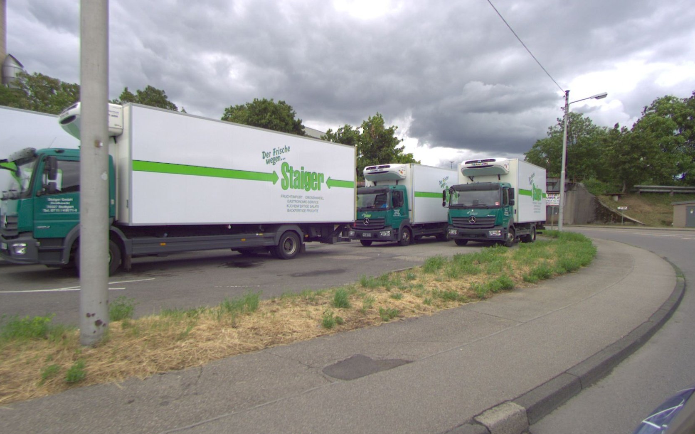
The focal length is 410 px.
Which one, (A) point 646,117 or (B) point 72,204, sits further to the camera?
(A) point 646,117

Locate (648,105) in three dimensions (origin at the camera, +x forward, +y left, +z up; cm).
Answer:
(6154, -4291, 1536)

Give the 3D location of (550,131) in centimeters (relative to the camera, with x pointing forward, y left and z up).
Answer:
(6873, -3267, 1335)

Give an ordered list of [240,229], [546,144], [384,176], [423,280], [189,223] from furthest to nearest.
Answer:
[546,144], [384,176], [240,229], [189,223], [423,280]

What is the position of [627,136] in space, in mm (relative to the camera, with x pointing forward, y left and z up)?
(52308, -34022, 9422)

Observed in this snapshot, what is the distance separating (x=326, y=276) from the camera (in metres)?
8.87

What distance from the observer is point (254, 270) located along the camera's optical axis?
9.67 meters

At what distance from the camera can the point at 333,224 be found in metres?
15.2

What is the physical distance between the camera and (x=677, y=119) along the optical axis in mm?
56438

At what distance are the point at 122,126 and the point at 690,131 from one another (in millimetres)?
69306

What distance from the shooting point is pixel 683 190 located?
57972mm

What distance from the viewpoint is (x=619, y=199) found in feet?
176

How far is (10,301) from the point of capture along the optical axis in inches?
234

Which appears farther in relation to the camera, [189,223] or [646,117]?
[646,117]

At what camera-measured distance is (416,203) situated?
18209 mm

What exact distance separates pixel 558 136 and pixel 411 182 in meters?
54.3

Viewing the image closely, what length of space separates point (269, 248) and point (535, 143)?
62845mm

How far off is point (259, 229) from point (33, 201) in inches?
219

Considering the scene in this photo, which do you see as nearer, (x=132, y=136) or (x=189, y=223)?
(x=132, y=136)

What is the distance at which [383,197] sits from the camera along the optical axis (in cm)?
1888

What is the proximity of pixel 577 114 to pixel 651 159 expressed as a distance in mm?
16805

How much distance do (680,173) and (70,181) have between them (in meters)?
71.9

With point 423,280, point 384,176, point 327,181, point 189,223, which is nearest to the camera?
point 423,280
